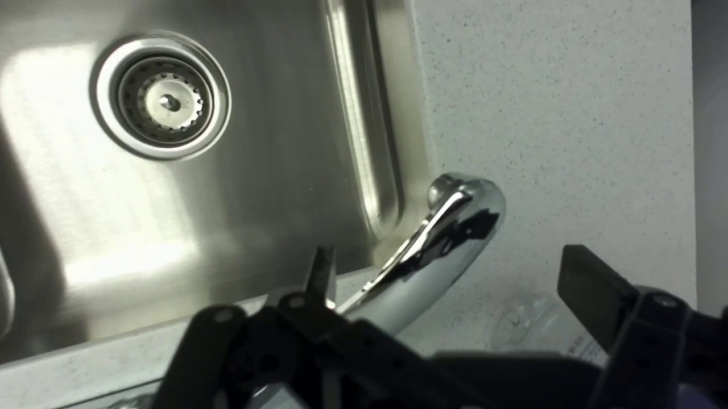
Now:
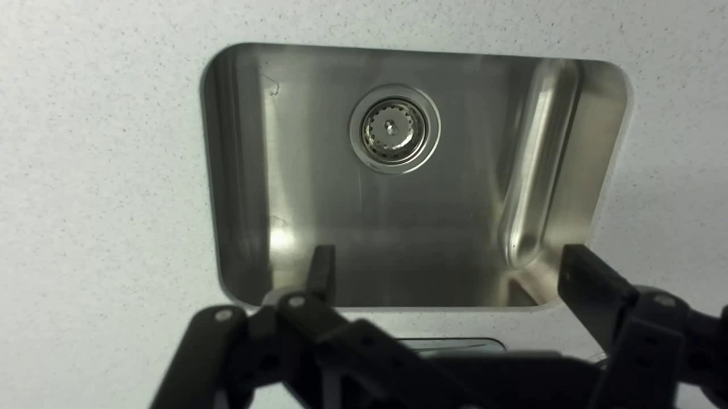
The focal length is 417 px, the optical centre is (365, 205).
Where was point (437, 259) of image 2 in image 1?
[285, 261]
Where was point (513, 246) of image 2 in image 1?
[373, 215]
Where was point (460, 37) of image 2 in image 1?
out of view
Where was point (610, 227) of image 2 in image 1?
[444, 110]
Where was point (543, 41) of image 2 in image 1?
out of view
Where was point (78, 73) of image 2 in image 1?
out of view
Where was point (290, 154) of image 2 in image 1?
[19, 156]
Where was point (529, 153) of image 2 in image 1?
[348, 86]
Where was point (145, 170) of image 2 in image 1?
out of view
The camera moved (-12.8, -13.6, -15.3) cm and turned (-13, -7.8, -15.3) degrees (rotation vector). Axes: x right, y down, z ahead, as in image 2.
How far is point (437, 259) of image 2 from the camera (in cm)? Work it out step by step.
Same point in image 1: (285, 261)
Lens distortion: small
Without the rotation = (285, 261) rotated by (13, 7.8, 15.3) degrees = (343, 152)
Parallax in y = 152 - 259 = -107 px
Pixels from centre = 152 - 205 = -53 px
Depth = (focal length × move down - pixels from centre × move ahead) / parallax = (417 × (-13.6) - (-53) × (-15.3)) / (-107) = (-5671.2 - 810.9) / (-107) = -6482.1 / (-107) = 60.6 cm
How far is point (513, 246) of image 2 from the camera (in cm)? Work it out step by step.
Same point in image 1: (373, 215)
Lens distortion: small
Without the rotation = (373, 215) rotated by (13, 7.8, 15.3) degrees = (440, 129)
Parallax in y = 129 - 246 = -117 px
Pixels from centre = 129 - 205 = -76 px
Depth = (focal length × move down - pixels from centre × move ahead) / parallax = (417 × (-13.6) - (-76) × (-15.3)) / (-117) = (-5671.2 - 1162.8) / (-117) = -6834 / (-117) = 58.4 cm
